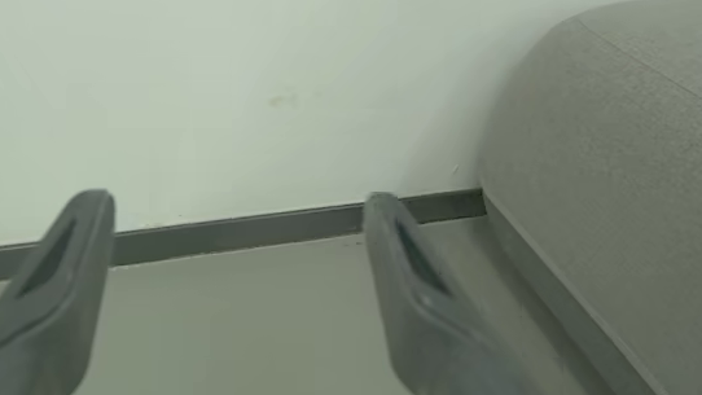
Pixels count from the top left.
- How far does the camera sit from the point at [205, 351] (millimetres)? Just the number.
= 682
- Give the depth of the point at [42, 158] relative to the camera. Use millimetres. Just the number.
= 639
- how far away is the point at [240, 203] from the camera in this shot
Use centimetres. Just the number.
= 78
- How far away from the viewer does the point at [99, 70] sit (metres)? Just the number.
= 0.61
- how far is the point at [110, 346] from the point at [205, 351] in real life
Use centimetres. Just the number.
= 11
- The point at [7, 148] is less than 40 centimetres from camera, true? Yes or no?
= no
